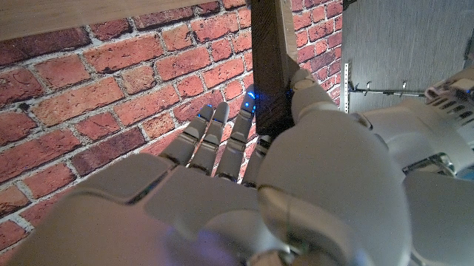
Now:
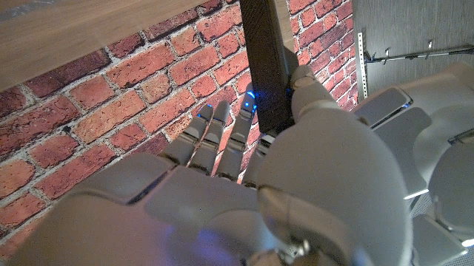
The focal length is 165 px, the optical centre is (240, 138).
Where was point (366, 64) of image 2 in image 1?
[350, 93]
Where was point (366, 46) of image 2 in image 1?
[351, 77]
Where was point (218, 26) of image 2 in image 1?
[214, 29]
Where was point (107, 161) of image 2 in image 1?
[69, 149]
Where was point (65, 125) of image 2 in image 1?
[23, 102]
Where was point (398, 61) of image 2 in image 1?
[377, 95]
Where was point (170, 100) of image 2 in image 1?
[152, 95]
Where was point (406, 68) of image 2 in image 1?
[383, 102]
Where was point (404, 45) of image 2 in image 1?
[383, 81]
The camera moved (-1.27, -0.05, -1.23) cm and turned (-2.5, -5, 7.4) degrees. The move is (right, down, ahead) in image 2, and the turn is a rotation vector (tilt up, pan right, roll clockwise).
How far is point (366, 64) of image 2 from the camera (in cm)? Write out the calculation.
In image 1: (350, 93)
Lens distortion: small, but non-square pixels can throw off triangulation
Depth by eye ≈ 175.5 cm
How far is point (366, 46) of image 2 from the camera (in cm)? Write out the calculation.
In image 1: (351, 77)
Lens distortion: small, but non-square pixels can throw off triangulation
Depth by eye ≈ 167.4 cm
